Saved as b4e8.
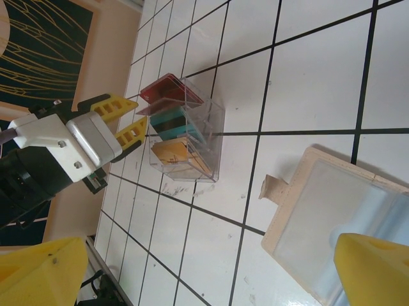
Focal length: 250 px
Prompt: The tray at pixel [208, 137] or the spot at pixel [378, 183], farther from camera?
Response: the tray at pixel [208, 137]

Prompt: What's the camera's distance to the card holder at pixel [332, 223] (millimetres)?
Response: 188 mm

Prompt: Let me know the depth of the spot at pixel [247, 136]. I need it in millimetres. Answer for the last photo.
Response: 285 mm

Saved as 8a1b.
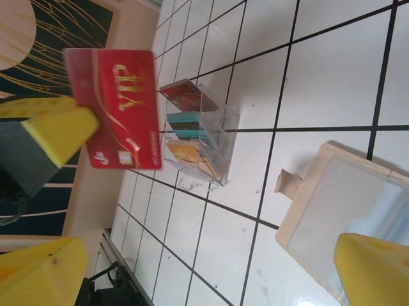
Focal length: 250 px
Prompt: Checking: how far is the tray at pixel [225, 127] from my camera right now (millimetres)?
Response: 340 mm

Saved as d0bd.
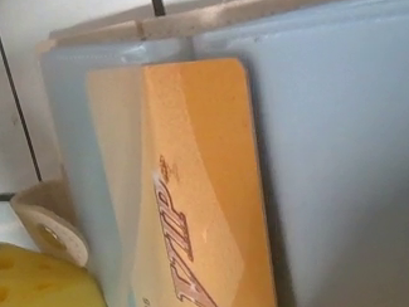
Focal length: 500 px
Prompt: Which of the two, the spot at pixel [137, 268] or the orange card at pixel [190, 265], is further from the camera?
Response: the spot at pixel [137, 268]

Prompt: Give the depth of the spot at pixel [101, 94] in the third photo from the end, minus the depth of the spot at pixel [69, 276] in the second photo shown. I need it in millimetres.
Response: 627 mm

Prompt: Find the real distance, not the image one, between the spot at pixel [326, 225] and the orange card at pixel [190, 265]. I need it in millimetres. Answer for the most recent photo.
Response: 35 mm

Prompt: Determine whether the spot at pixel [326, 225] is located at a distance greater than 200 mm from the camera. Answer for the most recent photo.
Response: no

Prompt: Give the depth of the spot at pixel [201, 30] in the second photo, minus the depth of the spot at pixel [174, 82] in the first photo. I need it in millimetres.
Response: 172 mm

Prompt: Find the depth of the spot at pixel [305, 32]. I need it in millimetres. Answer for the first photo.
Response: 246 mm

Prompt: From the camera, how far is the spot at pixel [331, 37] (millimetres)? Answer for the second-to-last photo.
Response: 239 mm

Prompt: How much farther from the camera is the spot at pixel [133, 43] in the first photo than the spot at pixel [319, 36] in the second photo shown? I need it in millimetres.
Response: 460 mm

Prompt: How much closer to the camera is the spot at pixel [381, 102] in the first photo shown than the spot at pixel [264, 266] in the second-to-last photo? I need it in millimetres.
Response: 70 mm

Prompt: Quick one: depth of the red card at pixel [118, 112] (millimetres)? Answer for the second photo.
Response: 166 mm

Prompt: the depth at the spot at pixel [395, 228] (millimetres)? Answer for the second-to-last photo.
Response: 165 mm

